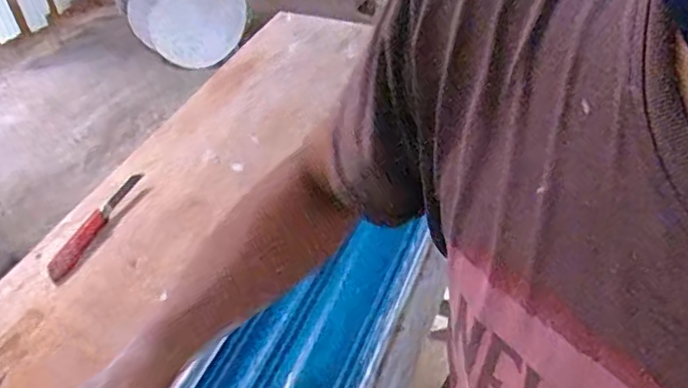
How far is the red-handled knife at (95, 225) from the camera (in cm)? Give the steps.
Opposite edges: (142, 173), (50, 278)
True size across the view ≈ 22.5 cm
Apparent size = √((142 − 50)² + (278 − 173)²) = 140 px
Focal length ≈ 600 px
Distance = focal length × true size ÷ apparent size = 600 × 22.5 ÷ 140 = 96.4 cm
